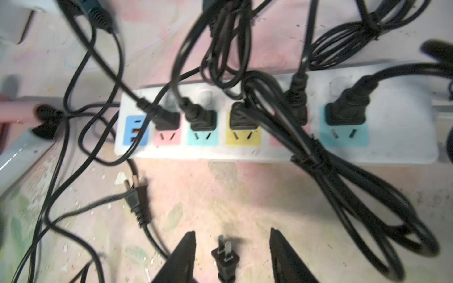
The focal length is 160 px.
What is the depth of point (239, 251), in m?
0.166
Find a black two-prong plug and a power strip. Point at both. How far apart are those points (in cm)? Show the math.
Black two-prong plug: at (227, 257), depth ≈ 15.3 cm
Power strip: at (395, 139), depth ≈ 12.5 cm
Offset in the image plane ≈ 16.9 cm
Depth offset = 15.3 - 12.5 = 2.8 cm
Straight-line distance = sqrt(offset in the image plane^2 + depth offset^2) = sqrt(16.9^2 + 2.8^2) = 17.1 cm
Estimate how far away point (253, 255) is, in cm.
16.2
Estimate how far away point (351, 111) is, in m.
0.119
